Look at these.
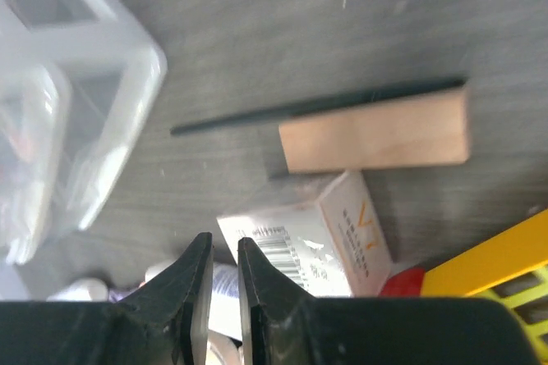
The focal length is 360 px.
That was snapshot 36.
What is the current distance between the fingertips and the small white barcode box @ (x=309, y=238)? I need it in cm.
3.5 cm
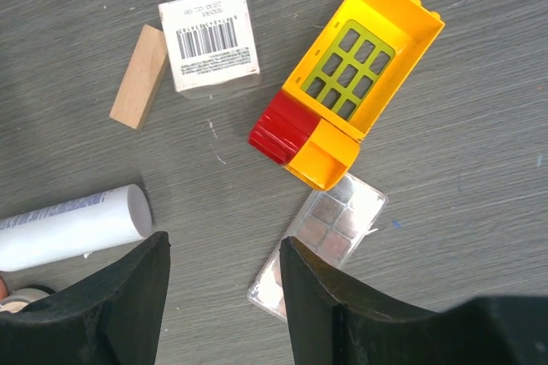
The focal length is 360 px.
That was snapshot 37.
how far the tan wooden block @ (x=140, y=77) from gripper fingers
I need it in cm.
17.4 cm
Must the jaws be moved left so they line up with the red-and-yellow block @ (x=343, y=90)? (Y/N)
N
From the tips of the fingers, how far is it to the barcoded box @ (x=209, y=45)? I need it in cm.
14.3 cm
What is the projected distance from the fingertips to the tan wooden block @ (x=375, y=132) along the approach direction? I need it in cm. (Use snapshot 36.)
3.2 cm
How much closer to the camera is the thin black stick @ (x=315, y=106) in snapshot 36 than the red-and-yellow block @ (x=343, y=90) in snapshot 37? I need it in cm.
9.6 cm
